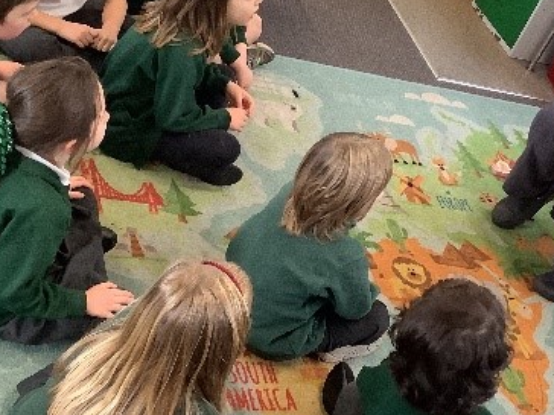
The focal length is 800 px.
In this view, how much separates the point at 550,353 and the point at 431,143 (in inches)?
39.6

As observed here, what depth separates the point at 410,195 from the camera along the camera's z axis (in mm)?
2893

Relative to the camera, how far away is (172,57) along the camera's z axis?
2312mm

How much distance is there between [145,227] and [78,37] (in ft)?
2.30

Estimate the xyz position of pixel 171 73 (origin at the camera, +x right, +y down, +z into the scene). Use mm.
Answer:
(-301, -387, 2334)

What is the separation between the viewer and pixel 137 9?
2.94m

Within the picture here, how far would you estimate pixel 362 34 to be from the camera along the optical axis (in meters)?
3.67

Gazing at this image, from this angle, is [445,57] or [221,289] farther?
[445,57]

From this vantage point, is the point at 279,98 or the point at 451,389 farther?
the point at 279,98

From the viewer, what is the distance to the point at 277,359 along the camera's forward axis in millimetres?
2158

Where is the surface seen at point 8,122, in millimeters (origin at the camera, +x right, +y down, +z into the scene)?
(-536, -173, 1669)

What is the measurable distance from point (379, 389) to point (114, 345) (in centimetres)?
56

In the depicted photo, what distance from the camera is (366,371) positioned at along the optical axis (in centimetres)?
170

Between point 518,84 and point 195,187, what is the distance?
2.04 m

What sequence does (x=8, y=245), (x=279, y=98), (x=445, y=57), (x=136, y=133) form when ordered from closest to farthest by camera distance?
1. (x=8, y=245)
2. (x=136, y=133)
3. (x=279, y=98)
4. (x=445, y=57)

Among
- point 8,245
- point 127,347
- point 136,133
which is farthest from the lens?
point 136,133

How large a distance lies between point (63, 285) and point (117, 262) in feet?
1.04

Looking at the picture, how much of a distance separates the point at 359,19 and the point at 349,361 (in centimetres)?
205

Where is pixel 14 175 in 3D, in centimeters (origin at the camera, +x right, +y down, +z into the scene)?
(-53, -7, 170)

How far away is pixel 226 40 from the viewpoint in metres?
2.45

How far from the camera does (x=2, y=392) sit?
1.89 m

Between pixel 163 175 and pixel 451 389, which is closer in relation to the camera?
pixel 451 389

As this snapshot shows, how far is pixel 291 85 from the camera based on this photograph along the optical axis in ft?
10.3
